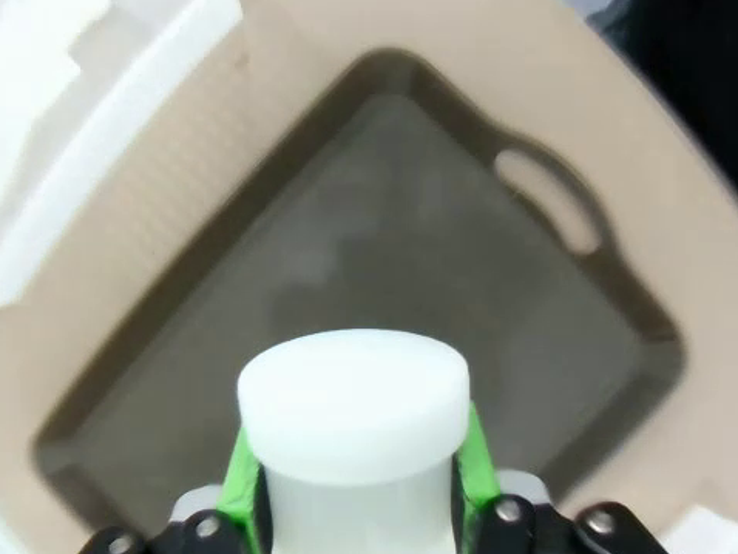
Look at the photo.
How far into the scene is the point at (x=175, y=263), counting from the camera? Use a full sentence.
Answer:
The point at (x=175, y=263) is at a depth of 338mm.
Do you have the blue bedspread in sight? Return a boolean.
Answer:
False
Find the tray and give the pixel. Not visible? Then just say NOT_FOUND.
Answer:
(x=369, y=290)
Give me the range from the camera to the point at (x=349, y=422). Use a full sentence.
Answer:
The point at (x=349, y=422) sits 108mm from the camera.
